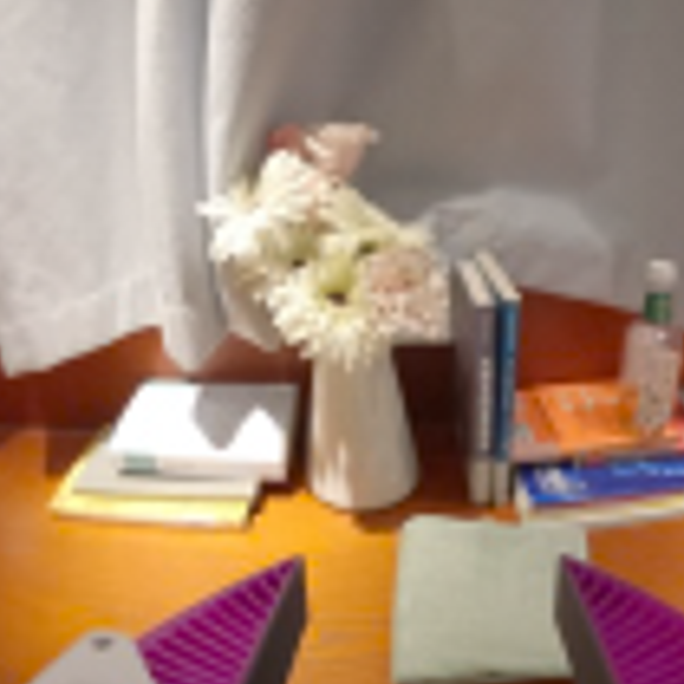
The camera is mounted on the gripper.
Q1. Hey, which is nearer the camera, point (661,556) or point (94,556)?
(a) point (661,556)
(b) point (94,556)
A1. (a)

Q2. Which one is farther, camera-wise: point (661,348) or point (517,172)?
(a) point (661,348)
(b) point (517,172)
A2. (b)

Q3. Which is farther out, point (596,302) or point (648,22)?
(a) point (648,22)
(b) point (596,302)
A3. (b)

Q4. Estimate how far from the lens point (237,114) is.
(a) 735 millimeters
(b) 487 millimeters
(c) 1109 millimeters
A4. (b)

